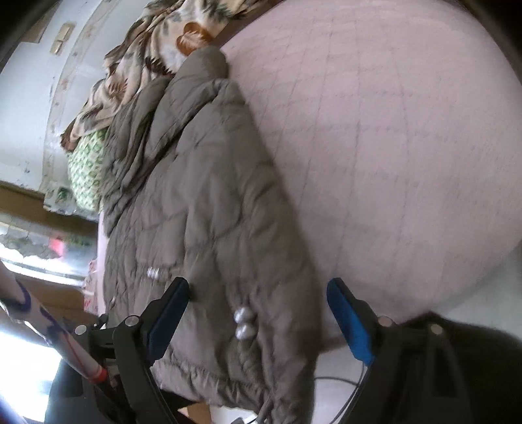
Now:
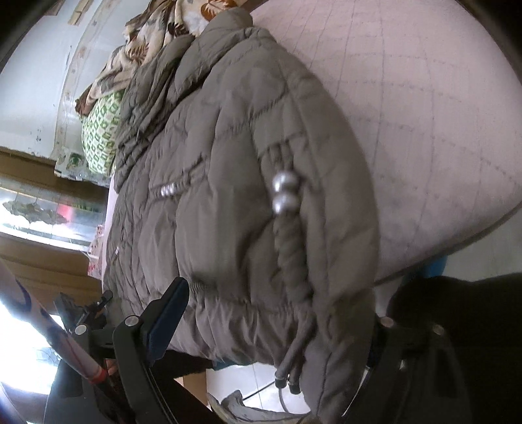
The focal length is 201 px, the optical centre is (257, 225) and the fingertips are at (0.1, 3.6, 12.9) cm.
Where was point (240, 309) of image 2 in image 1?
[223, 382]
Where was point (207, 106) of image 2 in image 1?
[176, 199]
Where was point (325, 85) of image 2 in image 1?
[289, 181]
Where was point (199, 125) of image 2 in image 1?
[171, 225]
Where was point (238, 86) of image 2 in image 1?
[200, 197]
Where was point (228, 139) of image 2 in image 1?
[196, 254]
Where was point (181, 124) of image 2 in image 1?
[158, 198]
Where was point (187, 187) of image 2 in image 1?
[169, 281]
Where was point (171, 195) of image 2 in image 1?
[156, 280]
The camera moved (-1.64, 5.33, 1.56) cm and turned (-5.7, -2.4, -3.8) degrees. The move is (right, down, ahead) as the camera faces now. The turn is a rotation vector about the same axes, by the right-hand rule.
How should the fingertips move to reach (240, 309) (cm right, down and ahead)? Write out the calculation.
Match in image 1: (223, 382)
Lens distortion: too large to triangulate
Estimated depth ≈ 9.5 cm
Right of the camera ≈ -0.9 cm
Down from the camera ≈ 4.2 cm
From the fingertips = (right, down, depth) - fingertips = (-0.9, 4.2, 9.5) - (0.1, 3.6, 12.9) = (-1.0, 0.6, -3.4) cm
If I closed now, would that point be between the fingertips? maybe
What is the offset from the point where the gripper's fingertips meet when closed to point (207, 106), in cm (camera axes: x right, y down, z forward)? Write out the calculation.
Match in image 1: (176, 199)
Lens distortion: too large to triangulate
Estimated depth ≈ 14.1 cm
Right of the camera ≈ -4.2 cm
Down from the camera ≈ -9.8 cm
From the fingertips = (right, down, depth) - fingertips = (-4.2, -9.8, 14.1) - (0.1, 3.6, 12.9) = (-4.3, -13.4, 1.2) cm
If I closed now, would that point be between the fingertips? no
